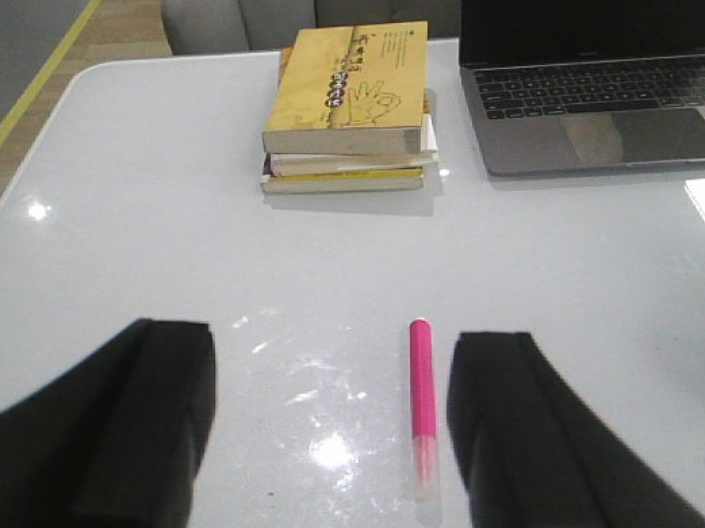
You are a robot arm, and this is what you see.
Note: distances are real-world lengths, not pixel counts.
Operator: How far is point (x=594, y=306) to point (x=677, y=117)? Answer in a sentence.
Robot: The estimated distance from point (x=677, y=117) to point (x=594, y=306) is 27.4 cm.
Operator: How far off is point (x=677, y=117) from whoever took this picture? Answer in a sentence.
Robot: The estimated depth of point (x=677, y=117) from the camera is 66.3 cm.
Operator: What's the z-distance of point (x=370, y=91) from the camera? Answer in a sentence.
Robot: Judging by eye, point (x=370, y=91) is 62.6 cm from the camera.
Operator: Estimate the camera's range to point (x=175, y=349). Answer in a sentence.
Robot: Point (x=175, y=349) appears at a camera distance of 10.1 cm.
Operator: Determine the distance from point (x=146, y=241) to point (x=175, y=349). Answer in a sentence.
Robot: The straight-line distance between point (x=146, y=241) and point (x=175, y=349) is 51.6 cm.
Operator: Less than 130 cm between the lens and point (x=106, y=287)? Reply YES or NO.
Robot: YES.
